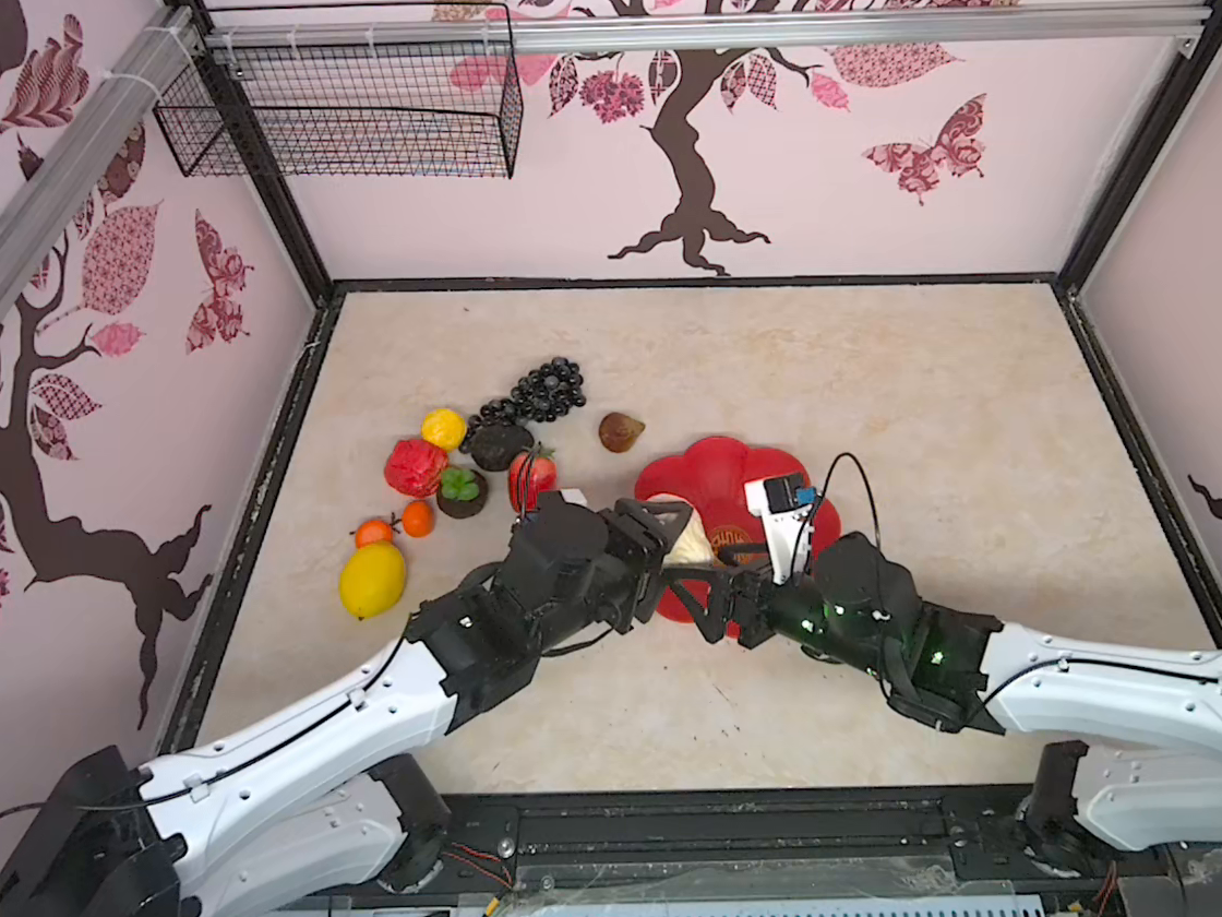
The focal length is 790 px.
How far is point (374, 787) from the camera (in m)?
0.64
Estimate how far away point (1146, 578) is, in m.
0.93
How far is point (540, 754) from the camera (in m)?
0.81
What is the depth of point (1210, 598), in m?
0.96
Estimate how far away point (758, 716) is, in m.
0.83
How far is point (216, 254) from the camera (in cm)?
100.6
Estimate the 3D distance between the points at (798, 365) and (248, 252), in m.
0.77
